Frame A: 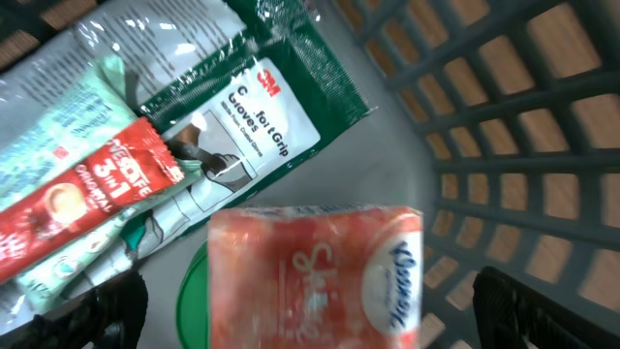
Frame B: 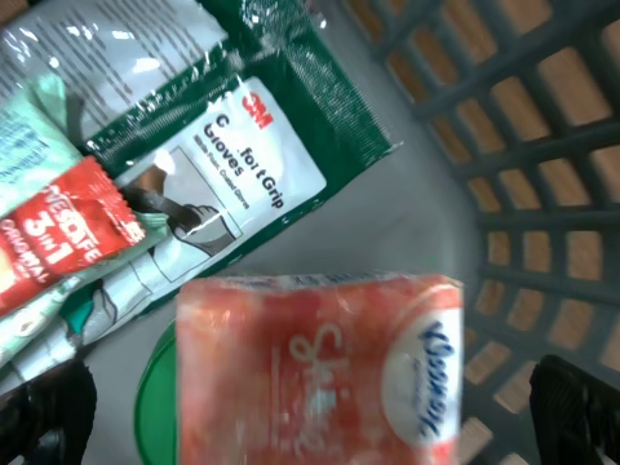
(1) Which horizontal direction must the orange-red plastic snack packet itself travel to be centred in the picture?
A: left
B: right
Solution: B: right
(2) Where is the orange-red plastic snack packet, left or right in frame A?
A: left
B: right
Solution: A: left
